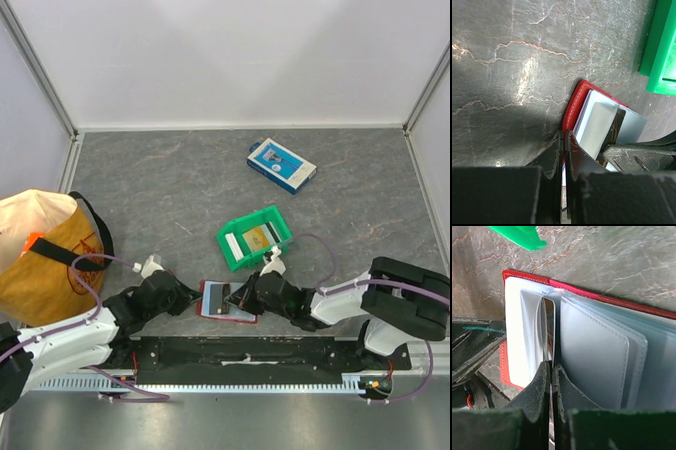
Question: fingertips to the dark card at (x=549, y=325) under 0.017 m?
Answer: No

